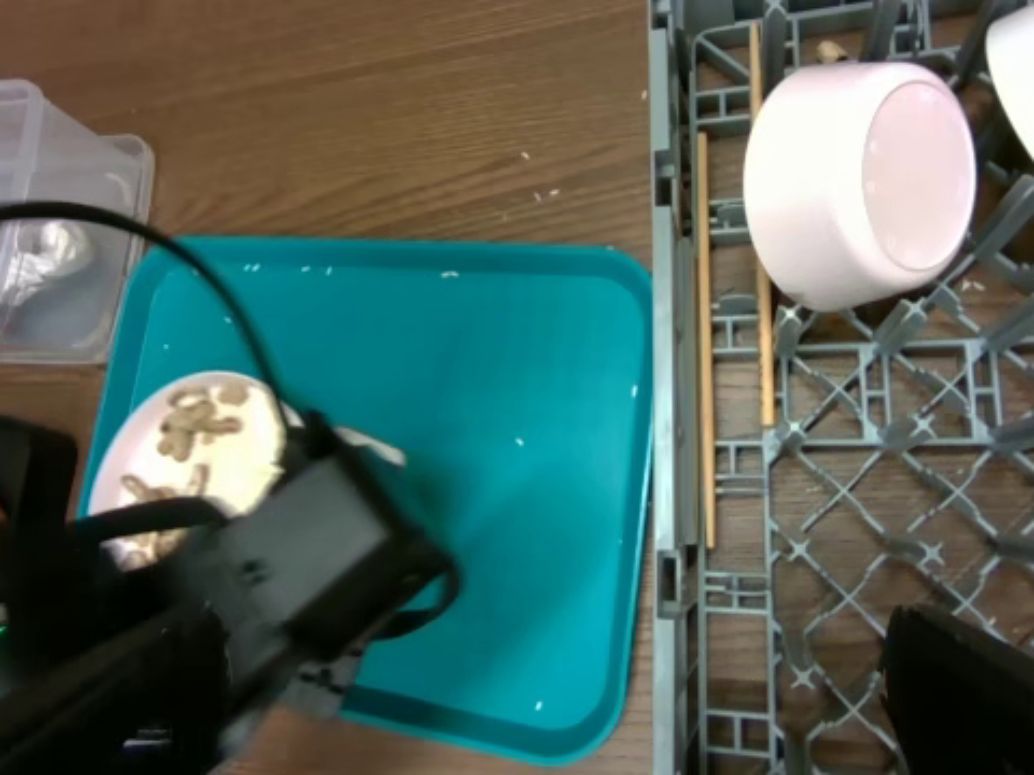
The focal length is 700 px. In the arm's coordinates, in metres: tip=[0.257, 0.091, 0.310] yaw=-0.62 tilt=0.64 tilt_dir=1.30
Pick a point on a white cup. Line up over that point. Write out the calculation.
White cup: at (860, 143)
Where the gripper would land: (688, 542)
Gap right in the image ≈ 0.078 m
Gap up in the image ≈ 0.164 m
Image right, in the arm's axes = (cos(yaw), sin(yaw)) = (cos(-0.62), sin(-0.62)) = (0.814, -0.581)
Image up, in the arm's axes = (-sin(yaw), cos(yaw)) = (0.581, 0.814)
Move = gap right × image right + gap up × image up = 0.078 × (0.814, -0.581) + 0.164 × (0.581, 0.814) = (0.159, 0.088) m
Target = tip + move = (0.257, 0.091) + (0.159, 0.088) = (0.416, 0.179) m
Distance to move = √(0.159² + 0.088²) = 0.182 m
Lined up before the move (within 0.02 m)? 0.182 ≥ 0.02, so no
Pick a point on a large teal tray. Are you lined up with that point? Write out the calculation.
Large teal tray: at (468, 347)
Where the gripper would land: (688, 542)
Gap right in the image ≈ -0.144 m
Gap up in the image ≈ 0.118 m
Image right, in the arm's axes = (cos(yaw), sin(yaw)) = (cos(-0.62), sin(-0.62)) = (0.814, -0.581)
Image up, in the arm's axes = (-sin(yaw), cos(yaw)) = (0.581, 0.814)
Move = gap right × image right + gap up × image up = -0.144 × (0.814, -0.581) + 0.118 × (0.581, 0.814) = (-0.049, 0.180) m
Target = tip + move = (0.257, 0.091) + (-0.049, 0.180) = (0.208, 0.271) m
Distance to move = √((-0.049)² + 0.180²) = 0.187 m
Lined up (within 0.02 m)? 0.187 ≥ 0.02, so no
